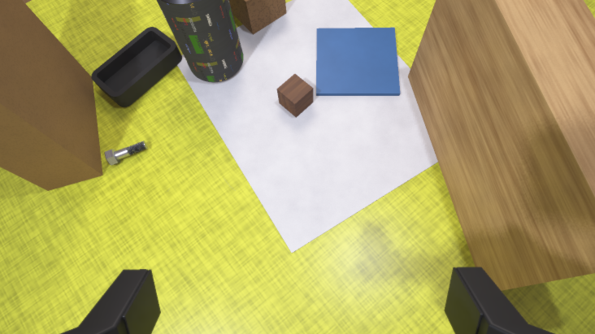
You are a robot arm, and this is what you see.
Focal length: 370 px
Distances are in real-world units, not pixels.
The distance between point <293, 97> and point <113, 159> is 203 millimetres.
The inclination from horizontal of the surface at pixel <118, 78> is 0 degrees.
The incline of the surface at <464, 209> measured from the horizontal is 90 degrees.
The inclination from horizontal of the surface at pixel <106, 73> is 89 degrees.
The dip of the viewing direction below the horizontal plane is 66 degrees.
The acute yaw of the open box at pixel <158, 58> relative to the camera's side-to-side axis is 49 degrees.
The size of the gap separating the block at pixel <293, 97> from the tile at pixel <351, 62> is 8 millimetres.
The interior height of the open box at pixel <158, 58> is 16 millimetres.
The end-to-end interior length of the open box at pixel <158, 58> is 85 millimetres.
